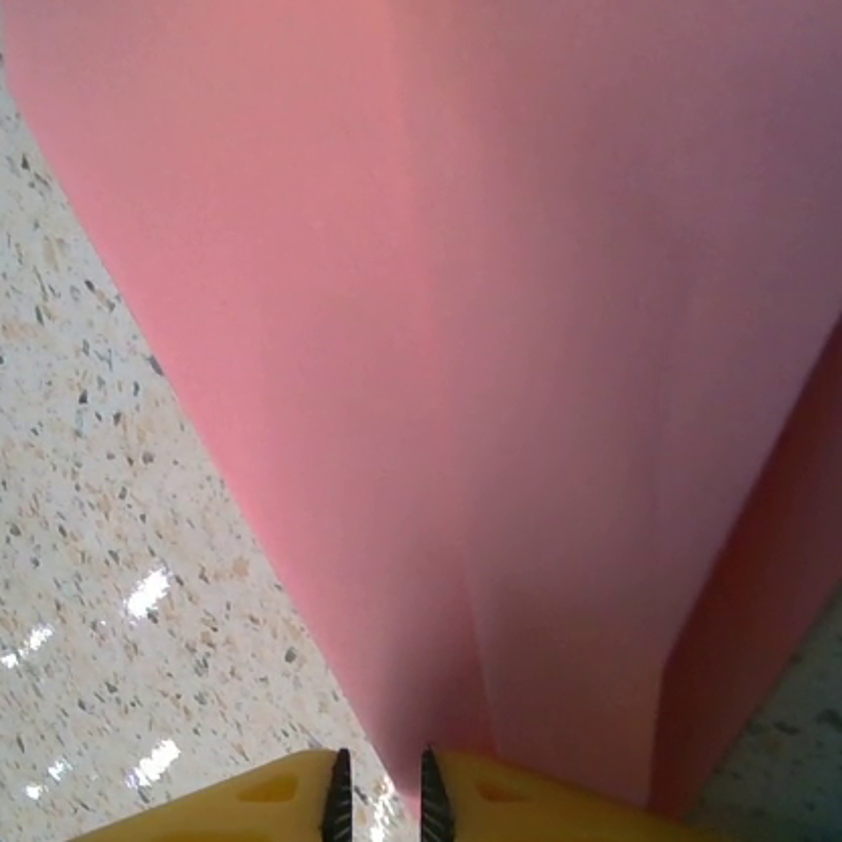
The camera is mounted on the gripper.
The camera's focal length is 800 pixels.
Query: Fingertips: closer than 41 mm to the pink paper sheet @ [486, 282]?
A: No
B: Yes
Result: A
